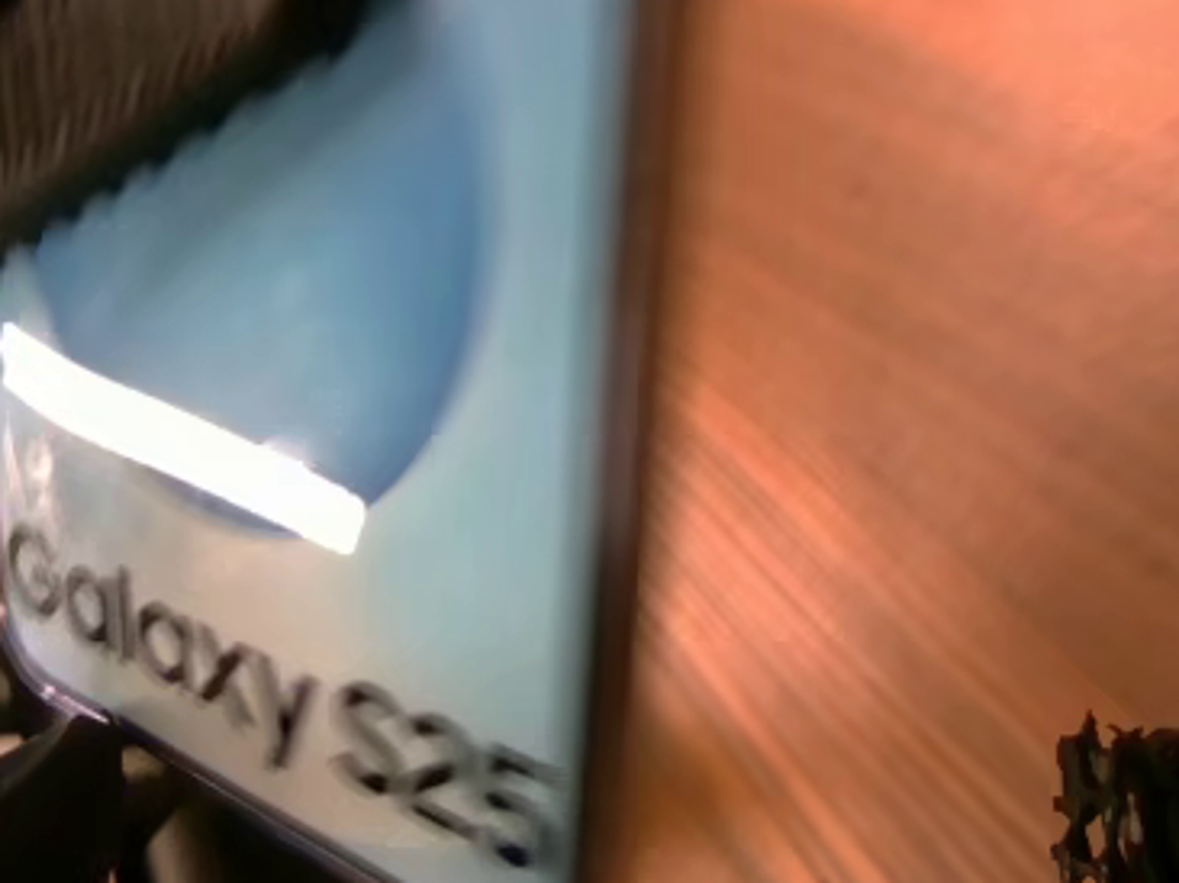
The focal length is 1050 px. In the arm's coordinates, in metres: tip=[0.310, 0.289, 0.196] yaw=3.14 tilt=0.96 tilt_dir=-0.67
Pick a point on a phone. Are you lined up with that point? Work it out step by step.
Phone: pixel (310, 349)
Spot straight below the gripper: (625, 777)
Offset right in the image ≈ 0.004 m
Offset up in the image ≈ 0.036 m
Image right, in the arm's axes = (cos(yaw), sin(yaw)) = (cos(3.14), sin(3.14)) = (-1.000, 0.002)
Image up, in the arm's axes = (-sin(yaw), cos(yaw)) = (-0.002, -1.000)
Move = offset right * image right + offset up * image up = 0.004 * (-1.000, 0.002) + 0.036 * (-0.002, -1.000) = (-0.004, -0.036) m
Goal = tip + move = (0.310, 0.289) + (-0.004, -0.036) = (0.306, 0.253) m
Length of the move = sqrt((-0.004)^2 + (-0.036)^2) = 0.036 m
Lined up (within 0.02 m)? 0.036 >= 0.02, so no
